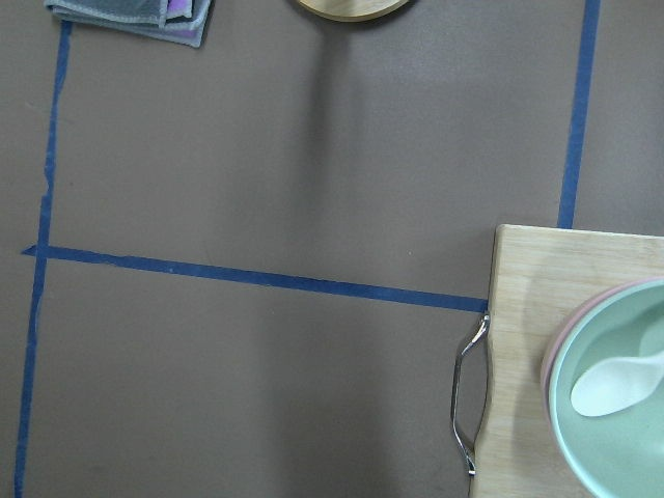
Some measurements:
does the spot at pixel (43, 273) exceed 0.8 meters in distance from the camera
(yes/no)

No.

How far away does the spot at pixel (363, 86) sit from the point where this was shot? Reply in plain English.

Relative to the camera, the spot at pixel (363, 86) sits at a depth of 0.359 meters.

Roughly how far is the spot at pixel (303, 436) from the spot at pixel (37, 52) in the actual scene? Reply in plain English.

Straight-line distance, the spot at pixel (303, 436) to the spot at pixel (37, 52): 0.378 meters.

What's the distance from my viewpoint to the spot at pixel (100, 294)? Reply in plain English.

In camera coordinates, the spot at pixel (100, 294) has a depth of 0.388 meters.

How far into the scene is the spot at pixel (303, 436), counting from the camera? Reply in plain English.

The z-distance from the camera to the spot at pixel (303, 436) is 0.367 meters.

